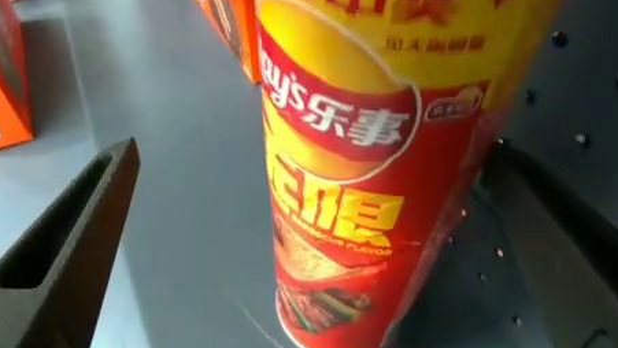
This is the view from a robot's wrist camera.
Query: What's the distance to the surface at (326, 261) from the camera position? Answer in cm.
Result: It's 14.1 centimetres away.
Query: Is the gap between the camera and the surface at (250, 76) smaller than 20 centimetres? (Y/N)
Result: N.
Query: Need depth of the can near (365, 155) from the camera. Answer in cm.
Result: Close to 10.2 centimetres.
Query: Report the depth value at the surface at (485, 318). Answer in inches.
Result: Maybe 9.9 inches.
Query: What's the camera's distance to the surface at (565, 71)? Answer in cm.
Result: Its depth is about 16.2 centimetres.
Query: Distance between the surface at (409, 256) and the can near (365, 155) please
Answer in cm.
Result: Straight line: 5.2 centimetres.
